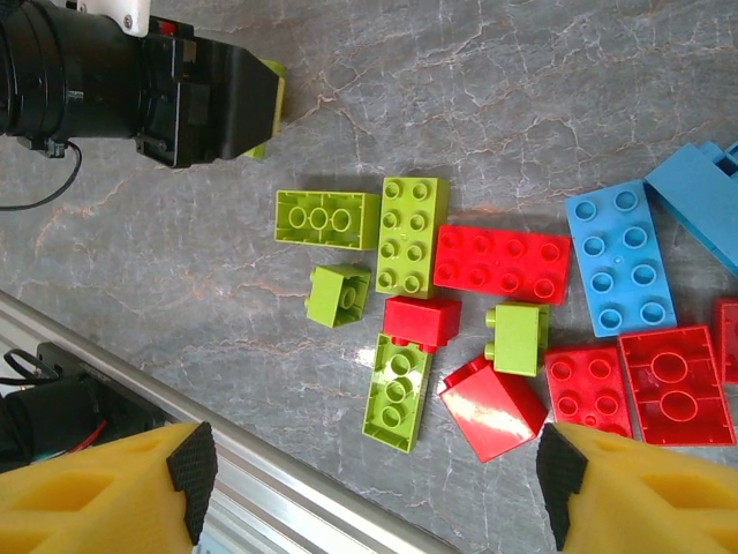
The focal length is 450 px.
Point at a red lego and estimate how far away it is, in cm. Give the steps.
Location: (670, 364)
Edge pixels: (662, 330), (690, 444)
Apparent size = √((690 − 662)² + (444 − 330)²) = 117 px
Actual size ≈ 4.7 cm
Distance from the camera = focal length × actual size ÷ apparent size = 450 × 4.7 ÷ 117 = 18.1 cm
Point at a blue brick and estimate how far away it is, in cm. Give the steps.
Location: (611, 224)
Edge pixels: (603, 189), (636, 331)
Apparent size = √((636 − 603)² + (331 − 189)²) = 146 px
Actual size ≈ 6.2 cm
Distance from the camera = focal length × actual size ÷ apparent size = 450 × 6.2 ÷ 146 = 19.1 cm
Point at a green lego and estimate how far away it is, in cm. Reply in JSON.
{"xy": [400, 372], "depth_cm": 26.0}
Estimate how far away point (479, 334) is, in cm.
24.4
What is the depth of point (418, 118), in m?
0.255
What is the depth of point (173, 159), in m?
0.222
